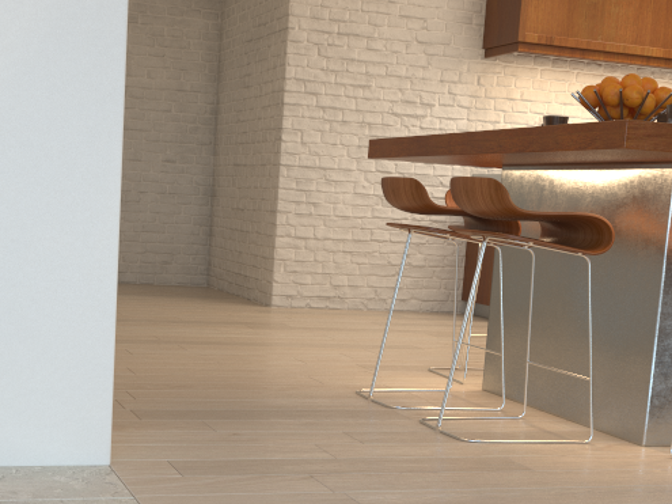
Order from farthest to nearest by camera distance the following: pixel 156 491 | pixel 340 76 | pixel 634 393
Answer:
pixel 340 76 → pixel 634 393 → pixel 156 491

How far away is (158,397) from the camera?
386 centimetres

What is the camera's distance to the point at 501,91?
26.2ft

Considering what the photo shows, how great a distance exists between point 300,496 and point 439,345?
3.35 m

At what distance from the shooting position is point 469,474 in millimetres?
3017

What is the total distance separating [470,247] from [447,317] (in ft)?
1.78

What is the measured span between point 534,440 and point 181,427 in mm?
1046

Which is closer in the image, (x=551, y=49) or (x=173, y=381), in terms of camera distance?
(x=173, y=381)

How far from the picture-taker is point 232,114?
27.8ft

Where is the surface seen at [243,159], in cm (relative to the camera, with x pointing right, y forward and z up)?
(-63, 819, 62)

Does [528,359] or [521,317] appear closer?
[528,359]

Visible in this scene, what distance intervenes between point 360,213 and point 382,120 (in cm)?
60

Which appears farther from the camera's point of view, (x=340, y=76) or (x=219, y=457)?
(x=340, y=76)

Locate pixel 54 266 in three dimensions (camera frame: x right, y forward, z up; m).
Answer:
(-0.66, 2.76, -0.04)

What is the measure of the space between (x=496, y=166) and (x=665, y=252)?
1.22 m

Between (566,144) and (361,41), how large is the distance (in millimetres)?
4408

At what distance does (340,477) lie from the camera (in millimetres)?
2881

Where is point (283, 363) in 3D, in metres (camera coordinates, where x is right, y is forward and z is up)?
(-0.22, 4.90, -0.46)

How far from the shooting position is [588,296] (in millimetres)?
3572

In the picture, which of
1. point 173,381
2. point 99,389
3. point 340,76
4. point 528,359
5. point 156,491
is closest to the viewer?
point 156,491

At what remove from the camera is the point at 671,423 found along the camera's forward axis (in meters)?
3.61

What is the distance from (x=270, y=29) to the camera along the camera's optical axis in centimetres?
775

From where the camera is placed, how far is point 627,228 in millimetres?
3736
